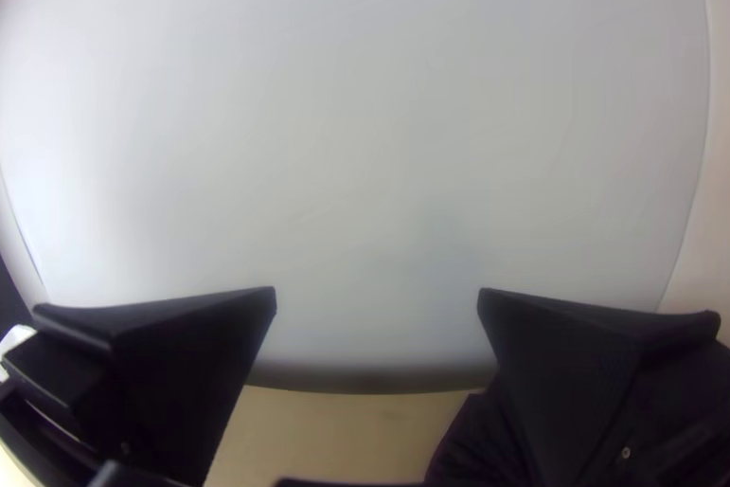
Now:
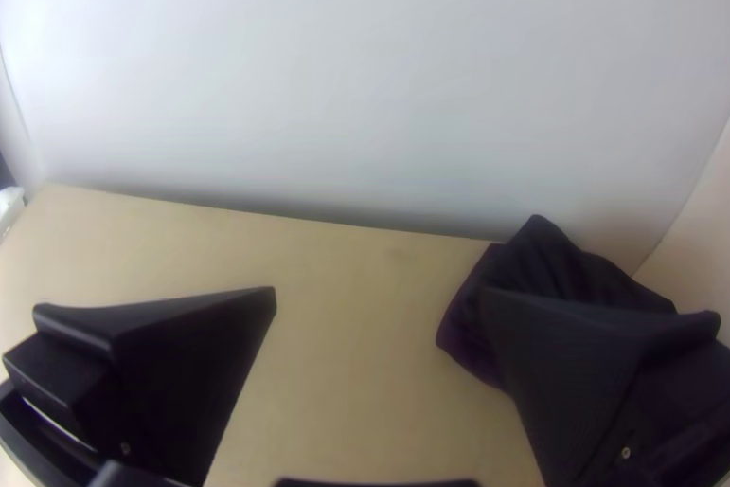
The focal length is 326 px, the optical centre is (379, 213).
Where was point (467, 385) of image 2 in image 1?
out of view
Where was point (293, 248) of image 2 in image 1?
[299, 418]
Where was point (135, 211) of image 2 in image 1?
hidden
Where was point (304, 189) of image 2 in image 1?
[303, 356]
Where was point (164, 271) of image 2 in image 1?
hidden
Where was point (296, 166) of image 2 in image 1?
[293, 339]
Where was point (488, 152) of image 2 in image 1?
[460, 308]
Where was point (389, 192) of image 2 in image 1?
[379, 353]
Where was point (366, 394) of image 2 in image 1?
out of view
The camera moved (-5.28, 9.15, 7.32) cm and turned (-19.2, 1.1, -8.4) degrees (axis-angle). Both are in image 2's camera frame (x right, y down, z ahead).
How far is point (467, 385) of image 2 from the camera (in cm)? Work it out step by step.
Same point in image 1: out of view, so can't triangulate
Depth by eye ≈ 29.2 cm
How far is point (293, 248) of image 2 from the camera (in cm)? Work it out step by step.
Same point in image 1: (299, 418)
Lens distortion: too large to triangulate
Depth by eye ≈ 41.2 cm
